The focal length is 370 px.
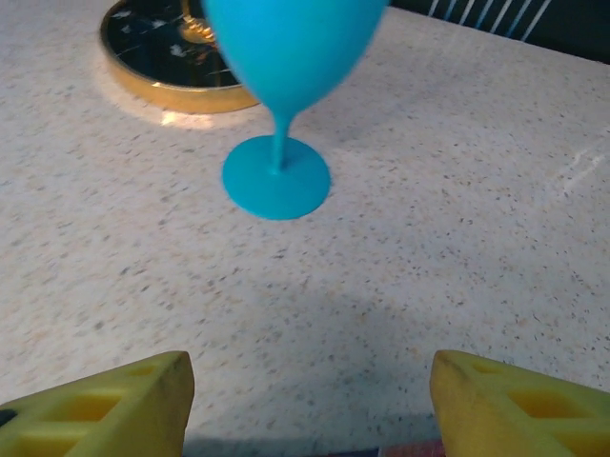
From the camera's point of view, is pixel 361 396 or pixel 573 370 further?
pixel 573 370

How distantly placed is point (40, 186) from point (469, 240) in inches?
10.87

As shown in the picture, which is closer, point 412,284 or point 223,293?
point 223,293

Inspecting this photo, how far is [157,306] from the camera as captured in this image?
197 millimetres

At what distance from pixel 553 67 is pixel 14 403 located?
499mm

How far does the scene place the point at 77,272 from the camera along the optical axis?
0.659 feet

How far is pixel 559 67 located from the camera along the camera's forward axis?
15.57 inches

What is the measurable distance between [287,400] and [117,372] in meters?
0.119

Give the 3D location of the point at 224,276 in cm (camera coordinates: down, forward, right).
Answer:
(2.5, 21.1, -4.6)

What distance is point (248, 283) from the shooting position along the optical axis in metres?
0.211

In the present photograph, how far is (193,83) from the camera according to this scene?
0.266 m

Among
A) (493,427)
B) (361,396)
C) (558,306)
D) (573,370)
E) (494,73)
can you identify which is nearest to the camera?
(493,427)

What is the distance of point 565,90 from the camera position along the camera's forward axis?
0.371 m

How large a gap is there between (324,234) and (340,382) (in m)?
0.089

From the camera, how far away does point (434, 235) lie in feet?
0.816

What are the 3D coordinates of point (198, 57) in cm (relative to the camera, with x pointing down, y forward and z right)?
(-13.4, 28.3, -8.2)

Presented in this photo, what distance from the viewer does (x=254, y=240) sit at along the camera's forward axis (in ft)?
0.745

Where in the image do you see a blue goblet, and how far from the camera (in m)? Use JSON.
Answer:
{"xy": [277, 175], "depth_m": 0.251}
